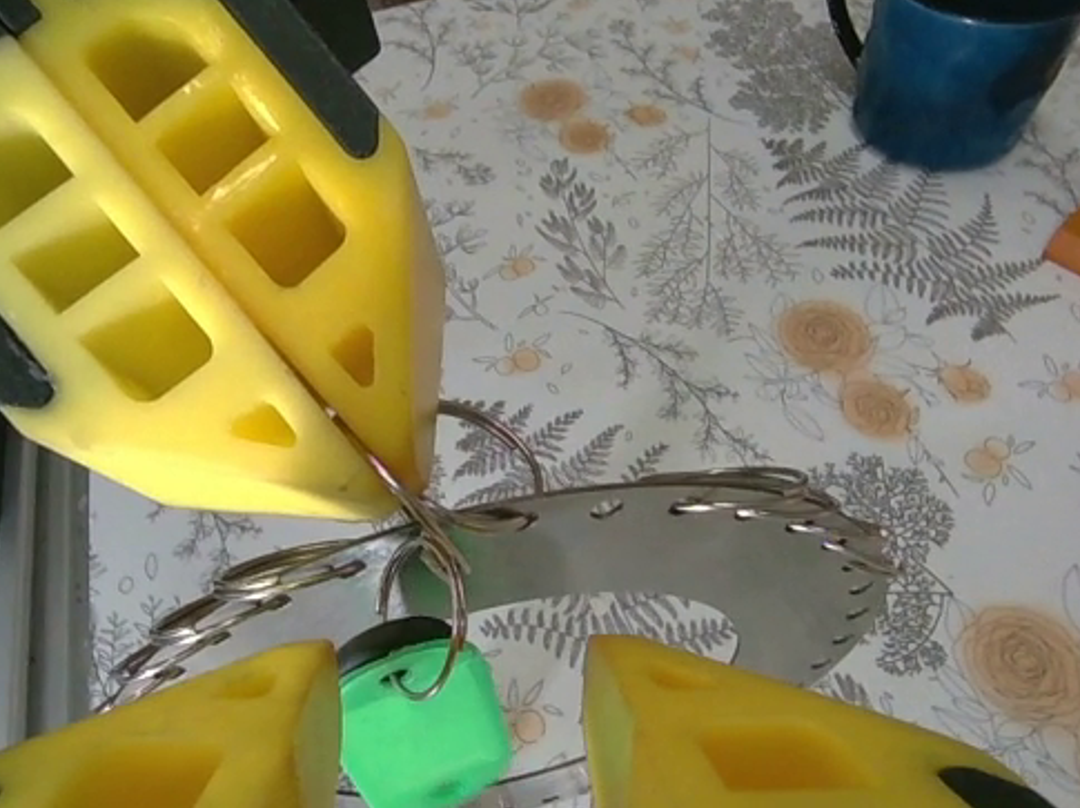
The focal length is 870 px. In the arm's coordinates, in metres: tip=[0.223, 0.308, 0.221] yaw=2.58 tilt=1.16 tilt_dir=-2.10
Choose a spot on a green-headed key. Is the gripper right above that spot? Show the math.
Green-headed key: at (419, 728)
Spot straight below the gripper: (478, 761)
Gap right in the picture ≈ -0.008 m
Gap up in the picture ≈ 0.005 m
Picture right, in the arm's axes = (cos(yaw), sin(yaw)) = (cos(2.58), sin(2.58)) = (-0.846, 0.533)
Picture up, in the arm's axes = (-sin(yaw), cos(yaw)) = (-0.533, -0.846)
Move = gap right × picture right + gap up × picture up = -0.008 × (-0.846, 0.533) + 0.005 × (-0.533, -0.846) = (0.004, -0.008) m
New position = tip + move = (0.223, 0.308) + (0.004, -0.008) = (0.227, 0.300) m
Length of the move = √(0.004² + (-0.008)²) = 0.009 m
Lined up (within 0.02 m)? 0.009 < 0.02, so yes
